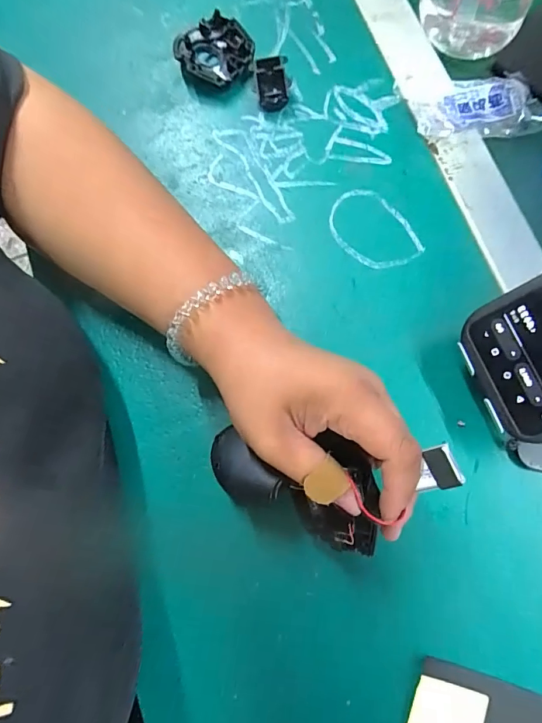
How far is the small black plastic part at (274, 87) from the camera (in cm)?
31.7
